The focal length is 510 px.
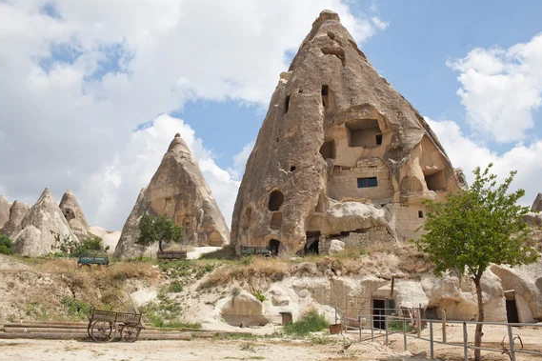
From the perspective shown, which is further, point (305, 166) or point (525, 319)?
point (305, 166)

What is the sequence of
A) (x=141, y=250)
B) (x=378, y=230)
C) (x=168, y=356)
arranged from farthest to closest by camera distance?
1. (x=141, y=250)
2. (x=378, y=230)
3. (x=168, y=356)

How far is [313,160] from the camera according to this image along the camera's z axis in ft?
101

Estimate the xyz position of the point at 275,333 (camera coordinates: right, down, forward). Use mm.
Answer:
(155, 4969, 16573)

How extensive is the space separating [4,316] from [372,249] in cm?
1528

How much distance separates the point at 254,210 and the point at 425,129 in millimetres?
12847

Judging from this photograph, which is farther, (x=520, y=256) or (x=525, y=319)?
(x=525, y=319)

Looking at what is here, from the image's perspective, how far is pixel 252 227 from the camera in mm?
30435

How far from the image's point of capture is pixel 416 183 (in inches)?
1213

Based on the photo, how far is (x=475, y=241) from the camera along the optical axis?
1189 centimetres

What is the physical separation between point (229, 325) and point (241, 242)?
43.7 ft

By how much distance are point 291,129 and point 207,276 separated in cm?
1310

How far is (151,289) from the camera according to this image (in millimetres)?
21213

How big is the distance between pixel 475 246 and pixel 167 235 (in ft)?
82.2

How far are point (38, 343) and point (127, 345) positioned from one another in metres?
1.98

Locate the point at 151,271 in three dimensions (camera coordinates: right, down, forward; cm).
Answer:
(-510, 392, 2198)

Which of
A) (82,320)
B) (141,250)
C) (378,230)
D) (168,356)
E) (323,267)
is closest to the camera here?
(168,356)

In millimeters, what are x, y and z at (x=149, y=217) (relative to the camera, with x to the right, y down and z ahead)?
(-8174, 2491, 34412)

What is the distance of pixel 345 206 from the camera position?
30.0 metres

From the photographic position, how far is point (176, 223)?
43409 mm

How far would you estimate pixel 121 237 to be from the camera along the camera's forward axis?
4328 cm

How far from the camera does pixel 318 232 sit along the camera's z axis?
3071 centimetres

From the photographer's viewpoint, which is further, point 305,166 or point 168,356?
point 305,166
